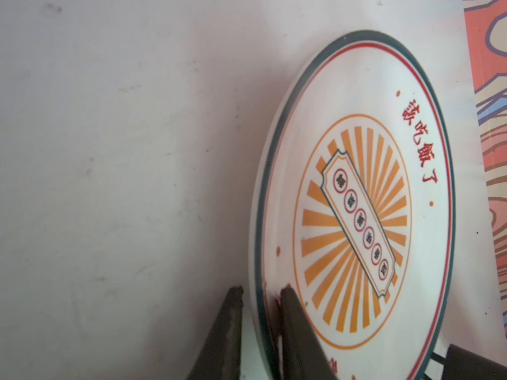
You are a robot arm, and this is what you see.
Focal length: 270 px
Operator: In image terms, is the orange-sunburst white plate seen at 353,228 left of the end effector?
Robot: No.
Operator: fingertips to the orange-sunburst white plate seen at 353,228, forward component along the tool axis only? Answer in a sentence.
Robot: Along the gripper's pointing direction, the orange-sunburst white plate seen at 353,228 lies ahead of the fingertips by 42 millimetres.
